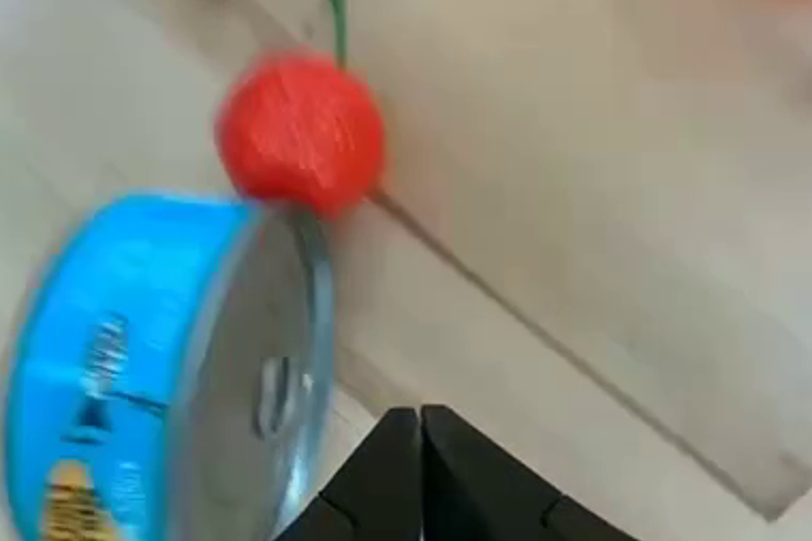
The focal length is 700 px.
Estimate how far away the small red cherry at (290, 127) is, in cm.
15.2
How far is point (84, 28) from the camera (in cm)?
18.6
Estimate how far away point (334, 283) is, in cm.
18.1
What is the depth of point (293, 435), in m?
0.161
